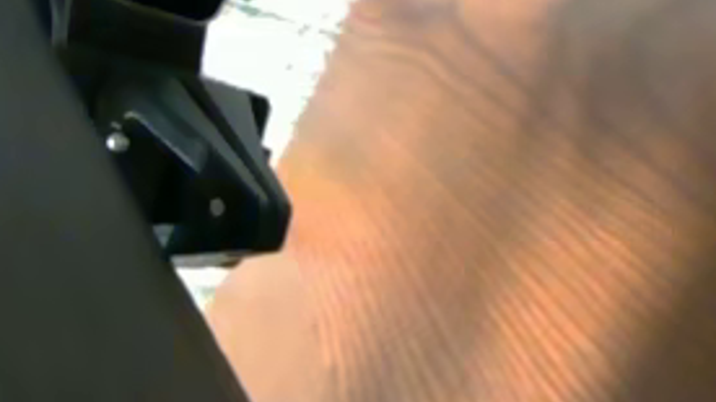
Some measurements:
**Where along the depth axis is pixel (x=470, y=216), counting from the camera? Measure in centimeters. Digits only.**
43.6

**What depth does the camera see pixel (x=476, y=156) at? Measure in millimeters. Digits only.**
460

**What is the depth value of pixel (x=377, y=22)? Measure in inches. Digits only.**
31.4

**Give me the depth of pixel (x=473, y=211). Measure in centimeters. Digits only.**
43.6

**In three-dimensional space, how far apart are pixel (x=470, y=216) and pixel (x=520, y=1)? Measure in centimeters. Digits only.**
14.0

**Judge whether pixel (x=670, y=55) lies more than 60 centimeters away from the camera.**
No

